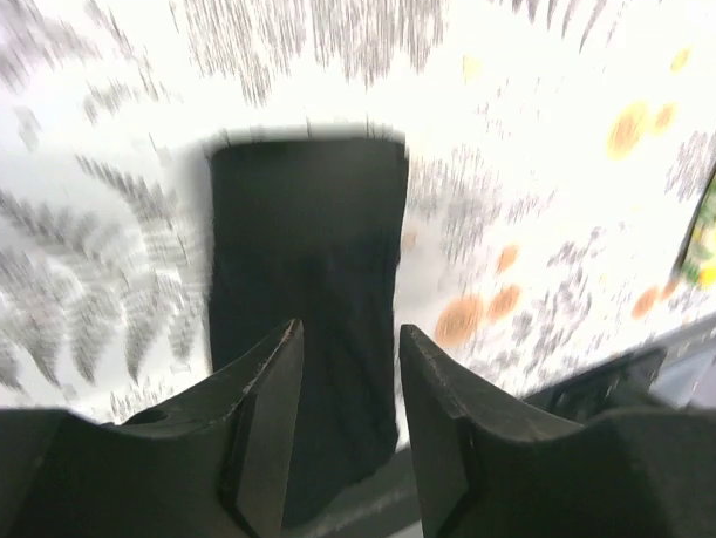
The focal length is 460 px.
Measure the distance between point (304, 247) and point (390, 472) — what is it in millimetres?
243

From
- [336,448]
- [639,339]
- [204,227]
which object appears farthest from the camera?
[639,339]

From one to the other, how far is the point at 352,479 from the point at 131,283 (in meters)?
0.185

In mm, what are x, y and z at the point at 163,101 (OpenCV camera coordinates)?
(-70, -60, 164)

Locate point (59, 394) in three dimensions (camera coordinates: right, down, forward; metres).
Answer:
(-0.128, 0.054, 0.193)

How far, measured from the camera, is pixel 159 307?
199 millimetres

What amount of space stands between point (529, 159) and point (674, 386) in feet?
1.788

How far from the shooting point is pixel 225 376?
9.6 cm

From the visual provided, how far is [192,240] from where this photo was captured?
0.193 m

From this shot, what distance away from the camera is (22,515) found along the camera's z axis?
1.19 inches

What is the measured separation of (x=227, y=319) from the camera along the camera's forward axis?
0.690 ft

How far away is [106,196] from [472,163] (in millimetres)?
180

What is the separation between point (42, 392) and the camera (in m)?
0.189

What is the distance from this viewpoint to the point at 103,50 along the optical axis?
5.85 inches

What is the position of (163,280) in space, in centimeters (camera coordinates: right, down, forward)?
(-8.3, 0.5, 19.4)

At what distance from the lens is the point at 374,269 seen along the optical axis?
0.728ft

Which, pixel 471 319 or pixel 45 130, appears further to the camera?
pixel 471 319

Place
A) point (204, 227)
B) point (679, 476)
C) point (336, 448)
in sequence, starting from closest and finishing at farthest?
point (679, 476), point (204, 227), point (336, 448)

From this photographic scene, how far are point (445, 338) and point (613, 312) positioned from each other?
0.700 feet

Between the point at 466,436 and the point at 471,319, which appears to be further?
the point at 471,319

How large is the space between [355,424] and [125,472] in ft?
0.765

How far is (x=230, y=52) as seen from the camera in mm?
168
